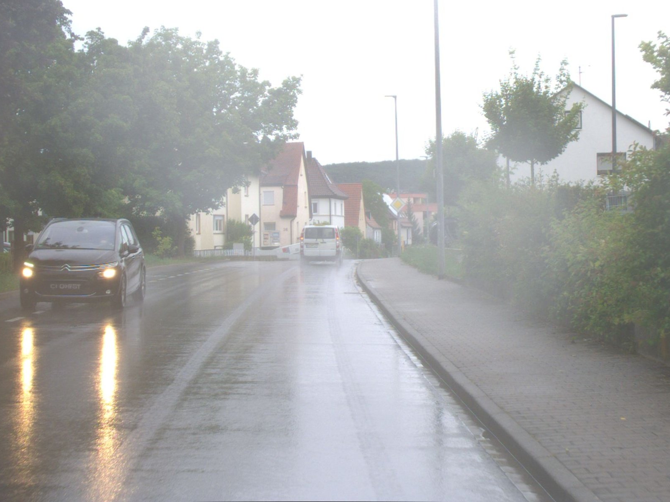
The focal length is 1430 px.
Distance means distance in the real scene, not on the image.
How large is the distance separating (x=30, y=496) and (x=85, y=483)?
0.47 metres

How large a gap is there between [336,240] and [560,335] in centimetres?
4699

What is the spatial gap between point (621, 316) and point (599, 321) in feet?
3.14

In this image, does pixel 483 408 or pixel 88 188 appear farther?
pixel 88 188

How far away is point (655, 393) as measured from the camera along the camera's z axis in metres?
11.6

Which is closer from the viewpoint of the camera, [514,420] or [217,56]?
[514,420]

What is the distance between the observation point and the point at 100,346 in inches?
999

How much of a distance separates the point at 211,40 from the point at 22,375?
3517 cm

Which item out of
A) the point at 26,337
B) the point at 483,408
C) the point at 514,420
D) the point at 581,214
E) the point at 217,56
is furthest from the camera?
the point at 217,56

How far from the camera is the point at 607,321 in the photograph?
15.8m

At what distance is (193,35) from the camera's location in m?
67.5

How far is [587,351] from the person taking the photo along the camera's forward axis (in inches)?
611

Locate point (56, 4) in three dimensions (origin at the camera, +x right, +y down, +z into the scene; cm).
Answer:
(-504, -443, 2585)

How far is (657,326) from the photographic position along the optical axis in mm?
13062

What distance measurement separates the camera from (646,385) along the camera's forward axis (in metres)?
12.1

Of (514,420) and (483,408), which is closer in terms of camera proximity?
(514,420)

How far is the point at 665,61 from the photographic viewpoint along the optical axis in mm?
23217

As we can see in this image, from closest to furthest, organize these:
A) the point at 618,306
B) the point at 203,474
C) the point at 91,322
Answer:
the point at 203,474, the point at 618,306, the point at 91,322

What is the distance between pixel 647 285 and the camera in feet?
41.9

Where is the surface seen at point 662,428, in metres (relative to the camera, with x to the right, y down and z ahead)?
(2.23, 1.20, 9.82)

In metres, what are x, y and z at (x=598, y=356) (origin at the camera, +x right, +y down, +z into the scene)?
(2.72, 1.08, 14.89)

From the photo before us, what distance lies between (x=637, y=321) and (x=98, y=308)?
12.8 metres

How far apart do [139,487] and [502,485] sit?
83.4 inches
